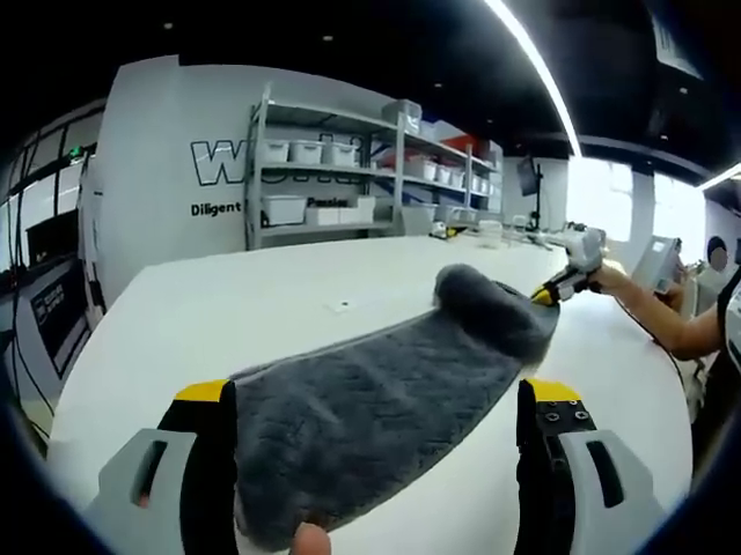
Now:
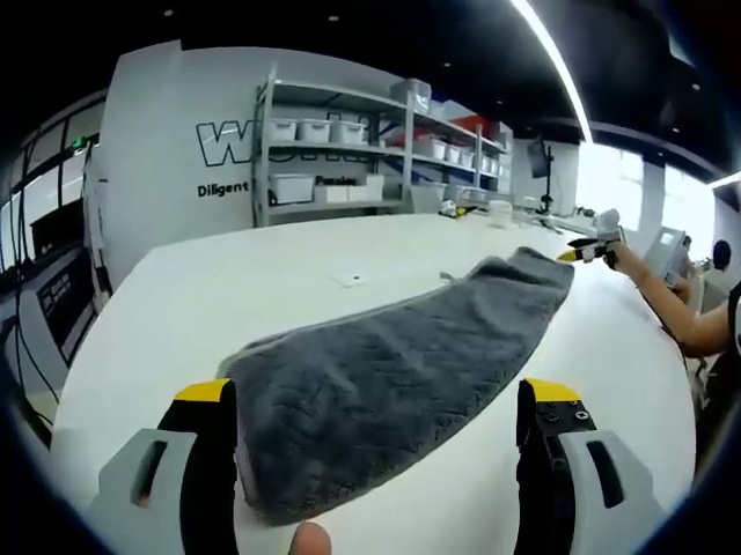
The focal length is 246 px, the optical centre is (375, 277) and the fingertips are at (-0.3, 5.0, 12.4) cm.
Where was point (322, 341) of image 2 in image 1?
[304, 373]
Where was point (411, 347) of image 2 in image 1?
[393, 376]
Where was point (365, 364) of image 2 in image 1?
[347, 395]
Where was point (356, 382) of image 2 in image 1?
[338, 413]
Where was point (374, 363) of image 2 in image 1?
[357, 394]
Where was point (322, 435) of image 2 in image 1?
[307, 467]
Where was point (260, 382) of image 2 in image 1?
[246, 413]
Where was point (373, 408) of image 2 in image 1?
[357, 439]
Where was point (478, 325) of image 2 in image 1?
[460, 352]
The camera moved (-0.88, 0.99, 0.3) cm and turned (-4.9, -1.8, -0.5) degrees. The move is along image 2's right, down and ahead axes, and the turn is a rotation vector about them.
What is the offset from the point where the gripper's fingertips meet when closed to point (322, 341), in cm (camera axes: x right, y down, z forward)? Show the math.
Same point in image 1: (304, 373)
Lens distortion: small
Without the rotation = (304, 373) rotated by (4.9, 1.8, 0.5) degrees = (313, 348)
Disparity in x = 313 - 322 = -9 px, too small to triangulate
Depth by eye ≈ 22.5 cm
Right of the camera ≈ -5.0 cm
Down from the camera ≈ 6.2 cm
Offset = (right, down, depth) - fingertips = (-5.0, 6.2, 22.5) - (-0.3, 5.0, 12.4) = (-4.7, 1.2, 10.1) cm
Between the fingers? no
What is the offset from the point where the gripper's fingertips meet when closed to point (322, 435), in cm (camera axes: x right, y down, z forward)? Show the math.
Same point in image 1: (307, 467)
Lens distortion: too large to triangulate
Depth by eye ≈ 13.0 cm
Right of the camera ≈ -3.3 cm
Down from the camera ≈ 10.1 cm
Offset = (right, down, depth) - fingertips = (-3.3, 10.1, 13.0) - (-0.3, 5.0, 12.4) = (-3.0, 5.1, 0.6) cm
Between the fingers? no
